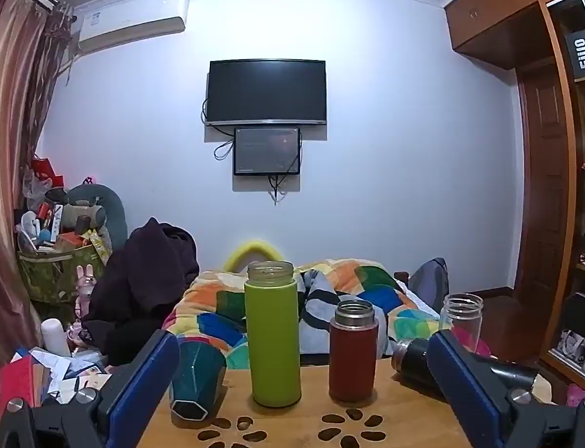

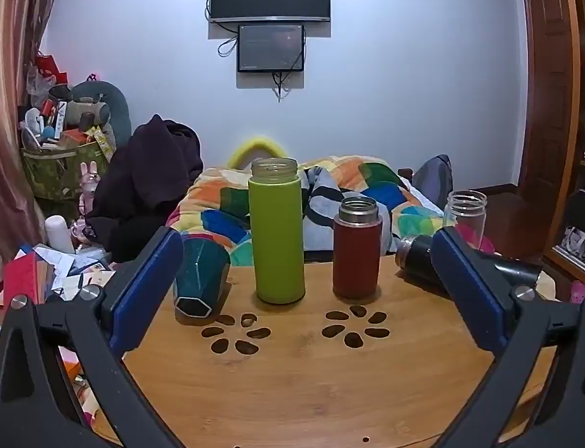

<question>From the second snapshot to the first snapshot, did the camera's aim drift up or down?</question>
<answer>up</answer>
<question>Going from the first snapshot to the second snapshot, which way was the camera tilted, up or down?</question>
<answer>down</answer>
